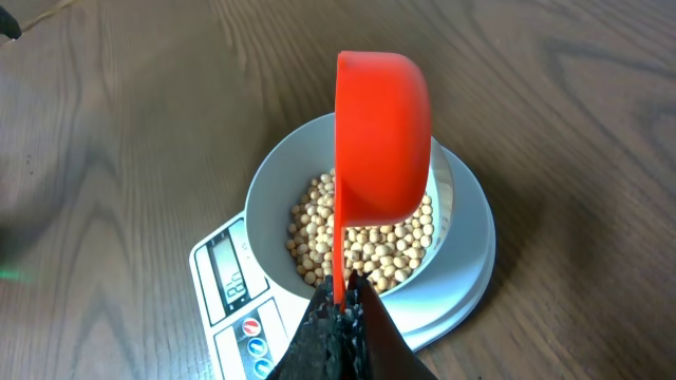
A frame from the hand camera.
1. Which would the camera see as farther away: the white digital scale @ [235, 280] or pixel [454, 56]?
Measured from the camera, the farther of the white digital scale @ [235, 280] and pixel [454, 56] is pixel [454, 56].
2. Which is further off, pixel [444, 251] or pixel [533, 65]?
Looking at pixel [444, 251] and pixel [533, 65], the one further back is pixel [533, 65].
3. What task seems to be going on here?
Scooping and weighing dried beans
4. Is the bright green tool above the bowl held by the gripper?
The tool above the bowl is bright orange-red, not green, and the gripper does appear to be holding it.
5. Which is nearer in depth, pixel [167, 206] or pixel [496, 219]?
Looking at pixel [167, 206] and pixel [496, 219], the camera sits closer to pixel [496, 219].
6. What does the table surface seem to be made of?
It seems to be made of wood, or a material with a wood-grain finish.
